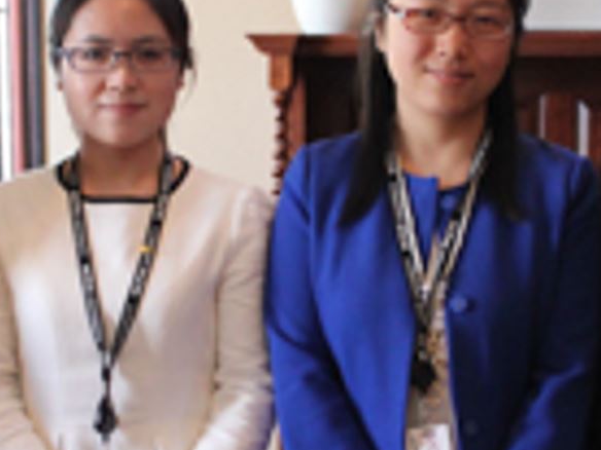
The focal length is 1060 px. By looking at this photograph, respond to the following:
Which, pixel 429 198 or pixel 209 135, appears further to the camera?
pixel 209 135

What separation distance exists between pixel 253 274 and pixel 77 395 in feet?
1.04

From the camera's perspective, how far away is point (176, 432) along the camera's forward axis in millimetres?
1579

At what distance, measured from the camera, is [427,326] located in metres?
1.52

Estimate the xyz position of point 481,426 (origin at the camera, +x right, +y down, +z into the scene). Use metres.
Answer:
(0.25, 0.28, 1.48)

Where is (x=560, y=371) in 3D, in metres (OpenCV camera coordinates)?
(0.37, 0.21, 1.50)

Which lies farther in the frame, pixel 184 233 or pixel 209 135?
pixel 209 135

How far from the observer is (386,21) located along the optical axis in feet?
5.19

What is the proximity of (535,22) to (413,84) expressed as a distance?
201cm

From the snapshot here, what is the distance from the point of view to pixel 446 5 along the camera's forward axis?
151 cm

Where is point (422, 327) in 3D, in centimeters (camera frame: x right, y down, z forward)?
(17, 15, 152)

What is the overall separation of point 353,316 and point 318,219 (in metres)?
0.16

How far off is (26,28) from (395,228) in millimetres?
2446

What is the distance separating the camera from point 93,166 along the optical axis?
1672 millimetres

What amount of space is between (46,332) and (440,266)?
587mm

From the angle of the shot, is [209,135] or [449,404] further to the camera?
[209,135]

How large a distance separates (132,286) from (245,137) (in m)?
2.05

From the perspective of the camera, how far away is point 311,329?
1.56m

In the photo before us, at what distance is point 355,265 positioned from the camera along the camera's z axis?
153 cm

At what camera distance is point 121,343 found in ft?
5.13

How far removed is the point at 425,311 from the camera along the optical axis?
152 cm
